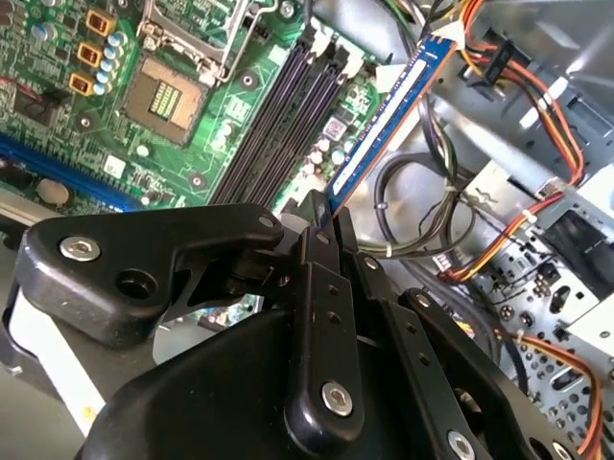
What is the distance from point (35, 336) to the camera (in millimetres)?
69

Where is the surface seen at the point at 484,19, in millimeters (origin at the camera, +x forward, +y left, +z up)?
(192, -91, 107)

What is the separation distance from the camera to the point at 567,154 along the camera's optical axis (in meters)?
0.217

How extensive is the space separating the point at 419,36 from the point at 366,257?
0.120 meters

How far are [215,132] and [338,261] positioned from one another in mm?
157

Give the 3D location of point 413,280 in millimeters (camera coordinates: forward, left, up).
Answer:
(301, -86, -41)

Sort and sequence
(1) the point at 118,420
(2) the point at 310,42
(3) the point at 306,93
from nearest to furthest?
1. (1) the point at 118,420
2. (2) the point at 310,42
3. (3) the point at 306,93

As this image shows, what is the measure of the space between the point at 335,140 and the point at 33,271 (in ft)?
0.637

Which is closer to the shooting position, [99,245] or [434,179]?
[99,245]

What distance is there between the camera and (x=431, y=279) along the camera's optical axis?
0.778 ft

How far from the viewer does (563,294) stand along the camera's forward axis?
238 millimetres

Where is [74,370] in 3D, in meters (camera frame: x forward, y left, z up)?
(0.062, 0.038, -0.023)

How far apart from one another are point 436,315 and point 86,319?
0.089 m

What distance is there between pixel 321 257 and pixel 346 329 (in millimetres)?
32

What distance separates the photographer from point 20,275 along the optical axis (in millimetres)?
66

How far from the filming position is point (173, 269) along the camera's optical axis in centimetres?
7.7

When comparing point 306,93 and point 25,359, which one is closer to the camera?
point 25,359

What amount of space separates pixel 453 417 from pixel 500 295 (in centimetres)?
24.2

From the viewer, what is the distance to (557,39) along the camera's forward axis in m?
0.162

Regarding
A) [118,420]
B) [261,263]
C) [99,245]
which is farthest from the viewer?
[261,263]

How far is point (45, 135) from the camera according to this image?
240 millimetres

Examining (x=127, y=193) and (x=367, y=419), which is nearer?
(x=367, y=419)

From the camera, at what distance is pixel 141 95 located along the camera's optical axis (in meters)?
0.224
